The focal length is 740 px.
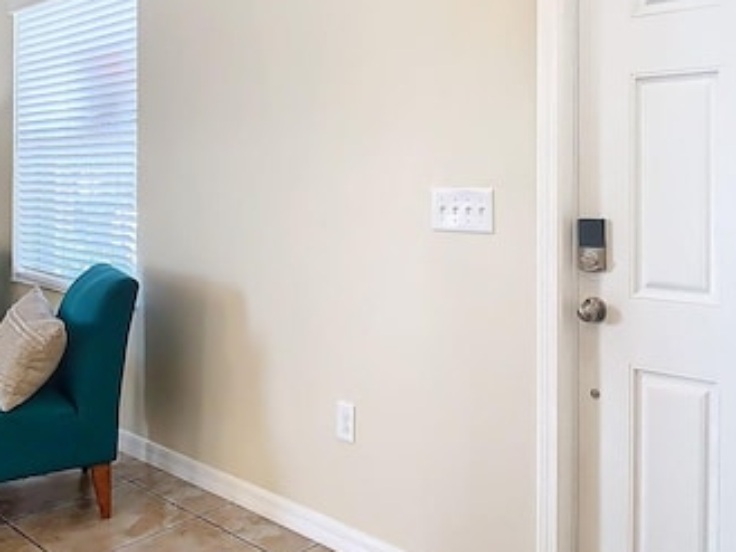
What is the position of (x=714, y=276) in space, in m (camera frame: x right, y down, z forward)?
(0.80, 0.00, 1.66)

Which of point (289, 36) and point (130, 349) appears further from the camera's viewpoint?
point (130, 349)

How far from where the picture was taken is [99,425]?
108 inches

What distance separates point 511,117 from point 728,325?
0.73 m

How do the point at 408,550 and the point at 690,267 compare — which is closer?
the point at 690,267

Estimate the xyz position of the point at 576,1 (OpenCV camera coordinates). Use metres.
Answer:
(0.53, -0.70, 1.78)

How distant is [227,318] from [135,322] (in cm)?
66

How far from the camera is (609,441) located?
1.89 m

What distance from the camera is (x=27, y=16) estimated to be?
12.8 feet

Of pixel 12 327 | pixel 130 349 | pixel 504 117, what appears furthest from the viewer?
pixel 130 349

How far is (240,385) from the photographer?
2.82 m

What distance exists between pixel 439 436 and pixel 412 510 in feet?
0.86

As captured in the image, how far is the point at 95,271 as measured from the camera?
117 inches

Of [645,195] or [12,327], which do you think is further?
[12,327]

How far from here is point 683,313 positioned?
172cm

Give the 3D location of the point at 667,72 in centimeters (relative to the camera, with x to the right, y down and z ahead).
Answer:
(71, -48, 166)

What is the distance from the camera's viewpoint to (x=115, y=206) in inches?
135

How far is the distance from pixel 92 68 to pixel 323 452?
214 centimetres

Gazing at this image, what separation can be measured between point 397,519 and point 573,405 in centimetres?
72

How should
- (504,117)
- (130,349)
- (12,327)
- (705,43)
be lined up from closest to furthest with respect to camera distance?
(705,43) < (504,117) < (12,327) < (130,349)

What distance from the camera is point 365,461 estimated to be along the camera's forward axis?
2.41m

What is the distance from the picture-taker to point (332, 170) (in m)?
2.39

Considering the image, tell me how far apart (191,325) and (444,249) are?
1315 mm
